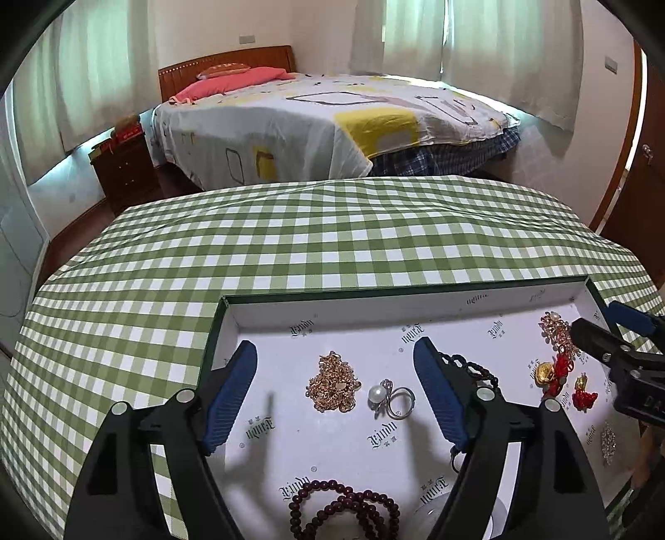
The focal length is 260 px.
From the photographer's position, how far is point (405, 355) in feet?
0.53

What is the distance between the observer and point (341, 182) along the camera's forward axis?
34.6 cm

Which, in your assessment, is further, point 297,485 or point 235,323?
point 235,323

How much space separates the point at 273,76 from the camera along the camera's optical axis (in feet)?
4.83

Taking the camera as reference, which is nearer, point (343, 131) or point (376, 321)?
point (376, 321)

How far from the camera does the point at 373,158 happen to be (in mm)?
426

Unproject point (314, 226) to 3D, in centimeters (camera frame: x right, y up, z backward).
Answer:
(-2.3, 5.3, -26.1)

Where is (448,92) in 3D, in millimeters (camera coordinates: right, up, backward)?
(626, 1030, -1037)

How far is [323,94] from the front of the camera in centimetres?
57.1

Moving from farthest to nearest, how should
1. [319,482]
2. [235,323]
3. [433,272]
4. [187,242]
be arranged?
1. [187,242]
2. [433,272]
3. [235,323]
4. [319,482]

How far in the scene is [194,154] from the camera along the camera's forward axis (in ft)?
2.88

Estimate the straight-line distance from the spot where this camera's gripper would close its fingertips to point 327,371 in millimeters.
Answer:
35

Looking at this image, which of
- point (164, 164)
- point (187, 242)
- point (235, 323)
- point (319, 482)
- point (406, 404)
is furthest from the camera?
point (164, 164)

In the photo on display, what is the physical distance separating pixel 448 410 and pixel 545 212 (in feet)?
1.56

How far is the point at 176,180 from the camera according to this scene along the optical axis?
1.56 metres

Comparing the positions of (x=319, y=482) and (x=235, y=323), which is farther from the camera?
(x=235, y=323)

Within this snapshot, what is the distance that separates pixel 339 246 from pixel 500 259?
167 millimetres

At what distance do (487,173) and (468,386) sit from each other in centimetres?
179.7

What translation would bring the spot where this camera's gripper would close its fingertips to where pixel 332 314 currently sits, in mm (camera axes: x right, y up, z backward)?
(-2, 11, -37)

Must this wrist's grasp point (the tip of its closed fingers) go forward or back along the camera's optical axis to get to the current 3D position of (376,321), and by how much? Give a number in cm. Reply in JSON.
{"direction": "forward", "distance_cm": 4.4}

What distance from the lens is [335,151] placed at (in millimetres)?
376

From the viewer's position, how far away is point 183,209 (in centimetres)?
34.6

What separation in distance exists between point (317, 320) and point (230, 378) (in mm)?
93

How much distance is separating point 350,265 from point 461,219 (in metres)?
0.14

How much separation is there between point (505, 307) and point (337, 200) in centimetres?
22.8

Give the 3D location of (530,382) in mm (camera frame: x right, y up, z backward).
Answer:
(145, -78, -137)

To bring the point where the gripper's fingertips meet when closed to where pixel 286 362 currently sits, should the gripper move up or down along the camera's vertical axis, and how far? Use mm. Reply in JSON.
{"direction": "down", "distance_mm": 20}
